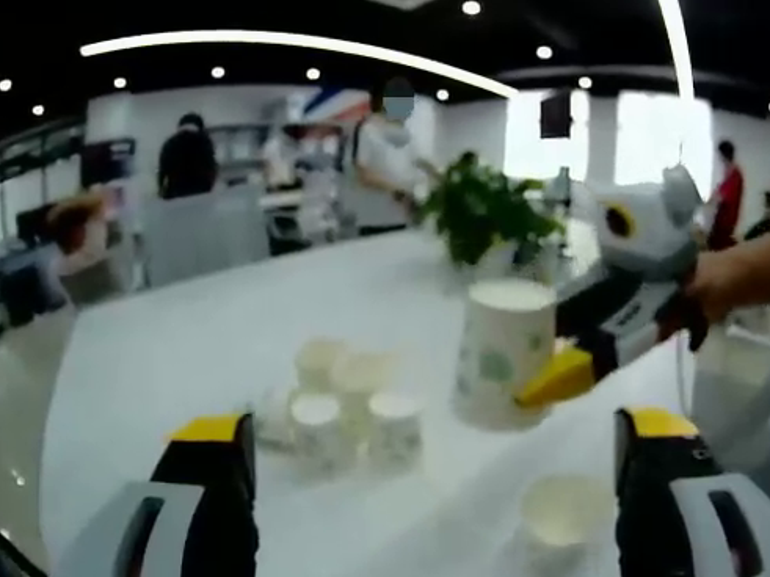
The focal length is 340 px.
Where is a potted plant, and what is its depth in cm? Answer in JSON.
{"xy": [480, 209], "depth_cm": 75.5}
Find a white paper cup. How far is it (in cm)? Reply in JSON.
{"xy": [397, 439], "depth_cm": 30.2}
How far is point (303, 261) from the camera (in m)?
1.053
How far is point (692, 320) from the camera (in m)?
0.183
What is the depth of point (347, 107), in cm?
490.3
